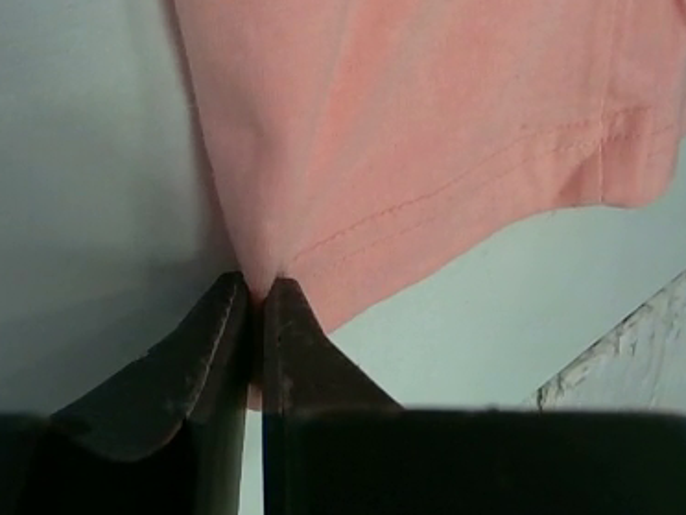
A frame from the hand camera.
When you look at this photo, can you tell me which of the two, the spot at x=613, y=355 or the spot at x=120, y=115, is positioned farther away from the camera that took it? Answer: the spot at x=613, y=355
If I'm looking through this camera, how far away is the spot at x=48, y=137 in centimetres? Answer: 11.1 cm
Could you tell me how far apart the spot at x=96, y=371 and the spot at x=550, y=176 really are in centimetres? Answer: 13.6 cm
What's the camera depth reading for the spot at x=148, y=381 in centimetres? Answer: 8.8 cm
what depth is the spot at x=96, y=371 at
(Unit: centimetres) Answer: 13.7 cm
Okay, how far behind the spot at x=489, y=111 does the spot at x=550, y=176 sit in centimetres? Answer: 2.9 cm
